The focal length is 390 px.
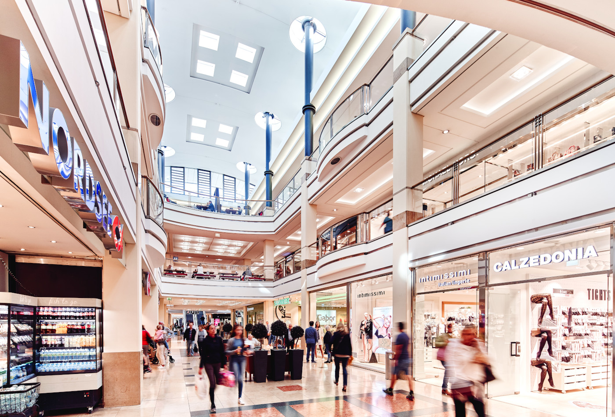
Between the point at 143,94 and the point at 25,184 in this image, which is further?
the point at 143,94

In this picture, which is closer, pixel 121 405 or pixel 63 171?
pixel 63 171

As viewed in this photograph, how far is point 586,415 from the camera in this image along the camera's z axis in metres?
5.98

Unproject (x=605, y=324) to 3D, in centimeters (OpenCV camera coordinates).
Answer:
(455, 177, 589)

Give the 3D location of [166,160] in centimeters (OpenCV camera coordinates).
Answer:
(-1212, -413, 3306)

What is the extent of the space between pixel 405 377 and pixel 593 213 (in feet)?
15.3

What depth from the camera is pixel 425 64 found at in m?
9.62

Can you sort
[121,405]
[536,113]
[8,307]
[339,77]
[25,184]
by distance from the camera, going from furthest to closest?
[339,77], [536,113], [121,405], [8,307], [25,184]

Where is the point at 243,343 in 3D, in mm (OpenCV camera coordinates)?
(-1273, 2672, 7621)

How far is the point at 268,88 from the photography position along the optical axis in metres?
23.4

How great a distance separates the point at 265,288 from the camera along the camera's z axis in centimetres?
2328

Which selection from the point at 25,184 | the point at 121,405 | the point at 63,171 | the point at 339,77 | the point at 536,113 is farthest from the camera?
the point at 339,77

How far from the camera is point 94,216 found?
14.3 feet

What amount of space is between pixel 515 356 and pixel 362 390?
10.5 feet

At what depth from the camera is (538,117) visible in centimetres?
705

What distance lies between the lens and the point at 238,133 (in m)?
29.1

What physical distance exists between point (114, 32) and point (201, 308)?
3717cm

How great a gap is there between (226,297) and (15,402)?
17170mm

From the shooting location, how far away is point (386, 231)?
38.7ft

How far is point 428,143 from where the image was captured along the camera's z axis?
11930 millimetres

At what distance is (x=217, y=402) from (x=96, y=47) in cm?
639

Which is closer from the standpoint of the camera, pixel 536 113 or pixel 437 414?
pixel 437 414

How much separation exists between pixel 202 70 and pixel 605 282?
70.3 feet
